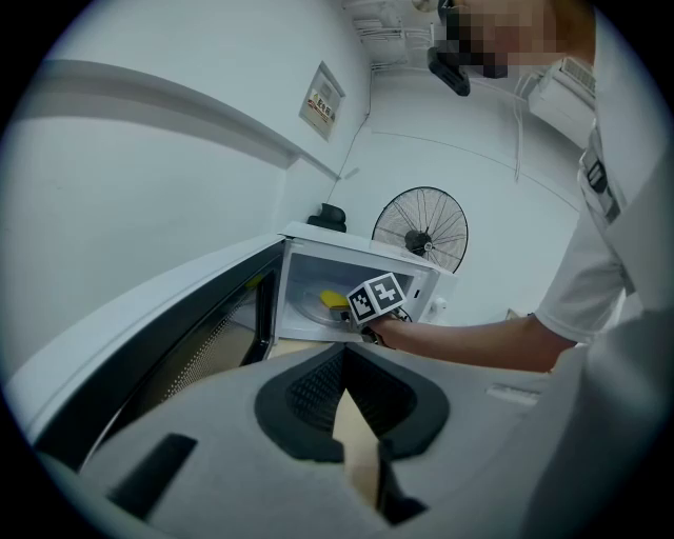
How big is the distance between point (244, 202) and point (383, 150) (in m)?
1.49

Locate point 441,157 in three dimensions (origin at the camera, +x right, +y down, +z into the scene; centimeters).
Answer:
(101.5, -110.5, 124.9)

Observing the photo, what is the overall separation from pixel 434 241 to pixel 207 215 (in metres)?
1.51

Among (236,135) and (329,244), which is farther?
(236,135)

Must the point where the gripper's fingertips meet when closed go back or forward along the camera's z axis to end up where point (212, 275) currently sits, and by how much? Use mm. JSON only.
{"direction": "back", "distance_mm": 21}

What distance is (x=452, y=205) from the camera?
93.8cm

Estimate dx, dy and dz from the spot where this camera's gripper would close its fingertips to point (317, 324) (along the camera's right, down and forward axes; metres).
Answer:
(-0.065, 0.090, 0.270)

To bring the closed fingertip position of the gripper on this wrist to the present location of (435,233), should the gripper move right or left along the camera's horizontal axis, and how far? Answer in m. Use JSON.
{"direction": "right", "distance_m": 0.690}

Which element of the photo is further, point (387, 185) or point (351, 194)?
point (351, 194)

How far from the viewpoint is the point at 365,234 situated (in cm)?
168.0

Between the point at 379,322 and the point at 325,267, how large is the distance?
0.35 metres

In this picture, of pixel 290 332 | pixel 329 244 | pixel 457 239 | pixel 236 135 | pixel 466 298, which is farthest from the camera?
pixel 466 298

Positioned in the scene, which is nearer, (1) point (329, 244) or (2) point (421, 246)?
(1) point (329, 244)

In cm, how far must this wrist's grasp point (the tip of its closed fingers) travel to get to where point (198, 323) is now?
10.3

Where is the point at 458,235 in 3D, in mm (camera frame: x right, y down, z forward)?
(853, -232, 986)

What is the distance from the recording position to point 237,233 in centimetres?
99.0

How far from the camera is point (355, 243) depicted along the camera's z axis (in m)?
0.39

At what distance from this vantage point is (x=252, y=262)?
0.15m

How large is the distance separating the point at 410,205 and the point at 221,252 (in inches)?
44.98

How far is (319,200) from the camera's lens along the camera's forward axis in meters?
1.53

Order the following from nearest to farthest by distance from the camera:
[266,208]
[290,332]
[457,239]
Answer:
[290,332]
[457,239]
[266,208]

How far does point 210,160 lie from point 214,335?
1.02 metres

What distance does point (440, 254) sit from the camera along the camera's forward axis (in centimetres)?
107.1

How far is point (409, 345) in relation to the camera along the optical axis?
256 mm

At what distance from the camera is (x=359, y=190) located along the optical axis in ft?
5.37

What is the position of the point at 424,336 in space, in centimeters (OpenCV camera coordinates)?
(14.4, 11.9, 24.1)

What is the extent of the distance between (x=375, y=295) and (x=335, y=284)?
0.36m
